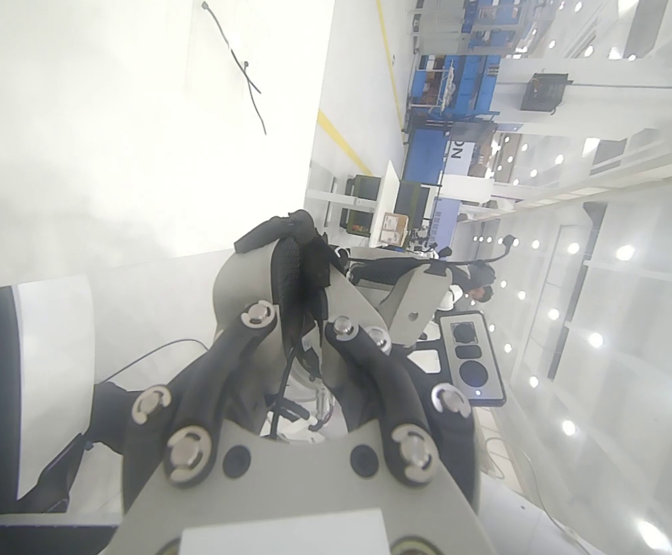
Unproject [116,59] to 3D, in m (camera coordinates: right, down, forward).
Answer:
(-0.163, -0.162, 0.190)

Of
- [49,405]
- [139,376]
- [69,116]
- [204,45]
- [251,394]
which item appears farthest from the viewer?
[139,376]

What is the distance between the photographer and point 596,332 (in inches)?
195.64

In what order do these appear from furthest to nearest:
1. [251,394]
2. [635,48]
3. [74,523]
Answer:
[635,48] > [74,523] > [251,394]

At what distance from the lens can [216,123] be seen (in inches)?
12.02

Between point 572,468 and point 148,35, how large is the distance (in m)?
6.457

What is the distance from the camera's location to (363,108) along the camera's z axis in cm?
306.8

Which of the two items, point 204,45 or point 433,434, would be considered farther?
point 204,45

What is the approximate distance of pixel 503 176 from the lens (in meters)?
6.198

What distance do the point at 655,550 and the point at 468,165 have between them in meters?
5.572

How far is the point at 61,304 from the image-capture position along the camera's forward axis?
485mm

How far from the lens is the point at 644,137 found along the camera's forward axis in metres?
4.558

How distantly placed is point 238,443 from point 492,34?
6.224 m

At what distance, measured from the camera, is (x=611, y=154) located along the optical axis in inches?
191.57

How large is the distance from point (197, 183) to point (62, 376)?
50.3cm

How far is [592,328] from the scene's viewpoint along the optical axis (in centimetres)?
503.0

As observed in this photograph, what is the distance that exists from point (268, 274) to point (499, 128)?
6.139m

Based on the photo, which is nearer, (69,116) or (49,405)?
(69,116)

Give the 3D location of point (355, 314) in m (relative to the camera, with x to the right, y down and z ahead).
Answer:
(0.006, 0.013, 0.110)

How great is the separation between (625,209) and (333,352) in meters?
6.687

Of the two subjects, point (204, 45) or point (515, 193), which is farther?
point (515, 193)

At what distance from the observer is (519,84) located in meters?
4.656

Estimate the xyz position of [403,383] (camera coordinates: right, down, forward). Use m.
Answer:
(0.017, 0.027, 0.081)
